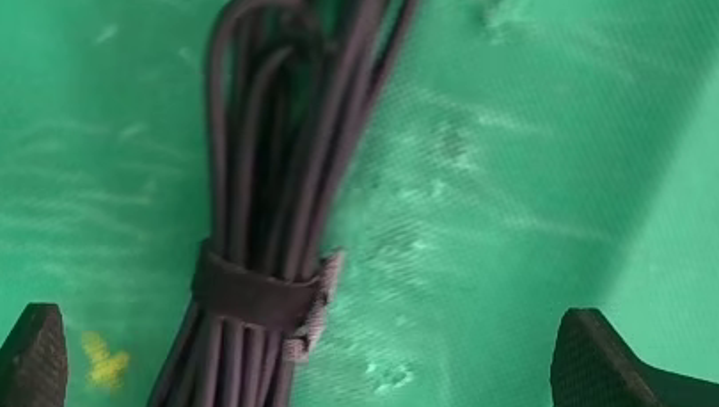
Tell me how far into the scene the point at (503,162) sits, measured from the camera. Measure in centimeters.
18.9 cm
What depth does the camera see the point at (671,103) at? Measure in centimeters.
19.1 cm
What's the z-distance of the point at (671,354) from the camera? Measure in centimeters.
20.1 cm
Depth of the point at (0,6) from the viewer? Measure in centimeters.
17.5 cm
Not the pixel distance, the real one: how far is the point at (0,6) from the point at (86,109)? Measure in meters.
0.030 m
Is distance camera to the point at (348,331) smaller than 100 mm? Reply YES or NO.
NO
